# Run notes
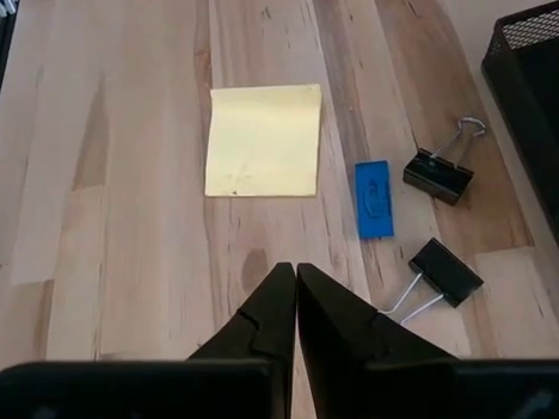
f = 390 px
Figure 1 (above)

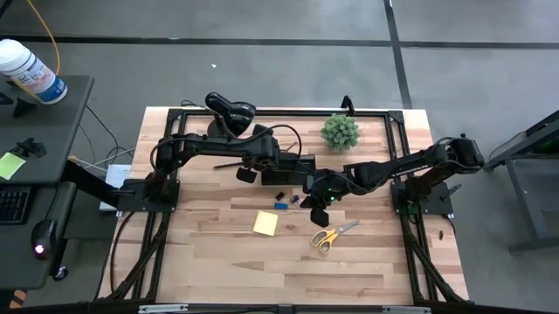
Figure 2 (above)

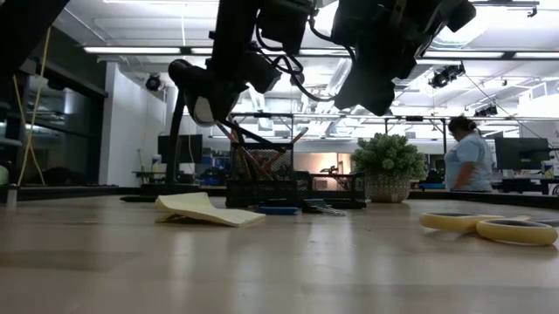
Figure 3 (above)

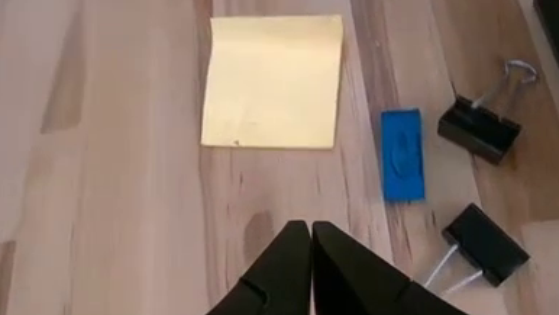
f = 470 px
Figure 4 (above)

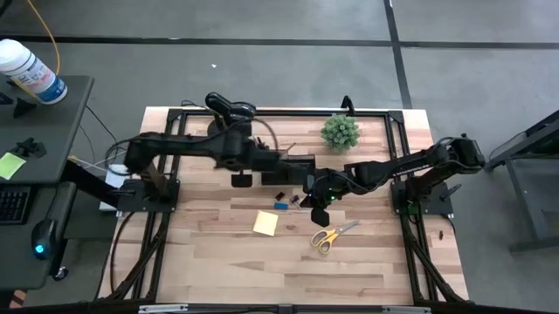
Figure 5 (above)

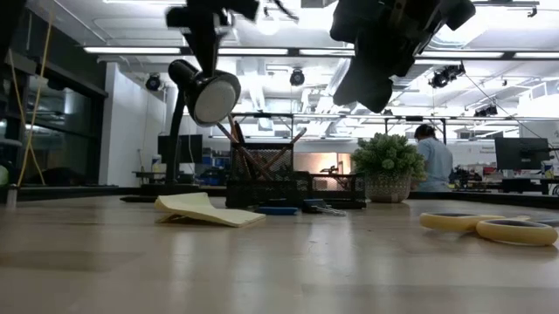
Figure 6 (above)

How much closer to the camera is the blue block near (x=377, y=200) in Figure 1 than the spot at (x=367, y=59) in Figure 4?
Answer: 36 millimetres
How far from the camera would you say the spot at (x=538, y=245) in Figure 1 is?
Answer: approx. 206 millimetres
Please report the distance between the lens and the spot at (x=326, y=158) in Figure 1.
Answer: approx. 254 millimetres
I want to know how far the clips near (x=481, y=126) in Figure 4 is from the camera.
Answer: approx. 224 millimetres
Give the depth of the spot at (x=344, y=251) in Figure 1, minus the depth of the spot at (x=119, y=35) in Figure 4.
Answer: -92 millimetres
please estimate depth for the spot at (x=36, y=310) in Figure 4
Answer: approx. 260 millimetres
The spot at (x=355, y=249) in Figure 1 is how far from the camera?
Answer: approx. 229 millimetres
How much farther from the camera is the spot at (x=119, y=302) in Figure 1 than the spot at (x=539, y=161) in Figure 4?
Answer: 34 millimetres
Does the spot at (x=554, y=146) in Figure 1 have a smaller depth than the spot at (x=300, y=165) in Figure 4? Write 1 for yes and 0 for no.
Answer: 1
